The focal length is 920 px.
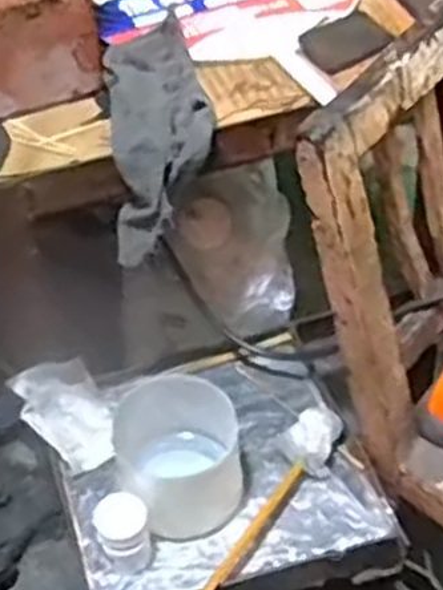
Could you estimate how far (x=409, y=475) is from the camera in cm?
69.6

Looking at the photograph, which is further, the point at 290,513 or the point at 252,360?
the point at 252,360

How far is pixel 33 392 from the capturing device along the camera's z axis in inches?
29.37

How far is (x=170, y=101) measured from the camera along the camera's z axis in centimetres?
65.0

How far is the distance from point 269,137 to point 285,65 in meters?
0.07

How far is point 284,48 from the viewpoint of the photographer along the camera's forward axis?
708 mm

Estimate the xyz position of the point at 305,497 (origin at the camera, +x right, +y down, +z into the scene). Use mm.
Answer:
(63, 153, 694)

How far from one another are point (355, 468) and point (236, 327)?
6.58 inches

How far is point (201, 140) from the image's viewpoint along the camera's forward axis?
2.094ft

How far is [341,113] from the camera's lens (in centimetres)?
55.0

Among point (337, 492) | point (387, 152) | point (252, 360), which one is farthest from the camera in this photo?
point (252, 360)

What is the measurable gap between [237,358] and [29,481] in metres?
0.35

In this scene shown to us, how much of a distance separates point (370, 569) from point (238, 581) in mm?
101

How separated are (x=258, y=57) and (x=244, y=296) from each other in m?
0.20

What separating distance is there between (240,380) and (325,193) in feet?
0.85

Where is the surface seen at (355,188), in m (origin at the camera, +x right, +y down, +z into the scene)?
(0.081, -0.065, 0.572)

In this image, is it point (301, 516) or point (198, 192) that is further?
point (198, 192)

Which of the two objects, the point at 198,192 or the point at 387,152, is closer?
the point at 387,152

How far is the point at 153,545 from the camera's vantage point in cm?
66.5

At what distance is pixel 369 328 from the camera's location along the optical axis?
2.043 feet

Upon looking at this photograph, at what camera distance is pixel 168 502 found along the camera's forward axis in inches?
24.82

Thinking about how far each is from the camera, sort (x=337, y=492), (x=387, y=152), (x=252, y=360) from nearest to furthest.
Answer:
(x=387, y=152), (x=337, y=492), (x=252, y=360)

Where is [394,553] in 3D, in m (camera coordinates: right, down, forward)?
(0.123, 0.184, 0.656)
